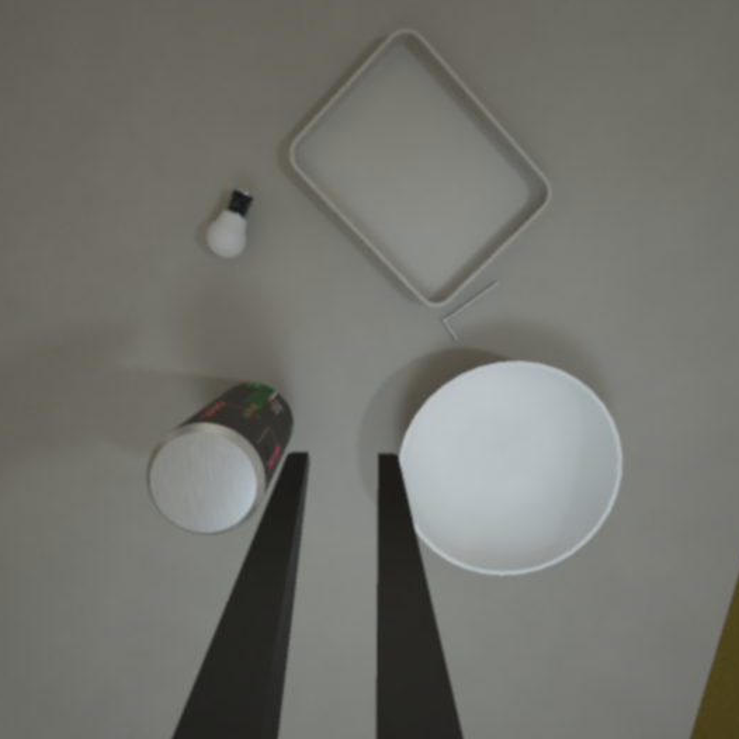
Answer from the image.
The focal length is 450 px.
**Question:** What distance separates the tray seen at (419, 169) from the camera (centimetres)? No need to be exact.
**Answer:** 34

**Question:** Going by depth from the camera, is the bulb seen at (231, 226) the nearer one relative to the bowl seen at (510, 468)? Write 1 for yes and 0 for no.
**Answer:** 1

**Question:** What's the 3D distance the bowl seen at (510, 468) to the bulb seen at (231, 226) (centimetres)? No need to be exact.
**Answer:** 29

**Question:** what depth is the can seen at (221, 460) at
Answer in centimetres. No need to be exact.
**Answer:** 24

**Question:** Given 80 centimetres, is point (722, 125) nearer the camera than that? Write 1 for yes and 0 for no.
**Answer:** 1

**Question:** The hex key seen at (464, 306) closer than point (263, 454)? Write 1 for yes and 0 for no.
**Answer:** 0

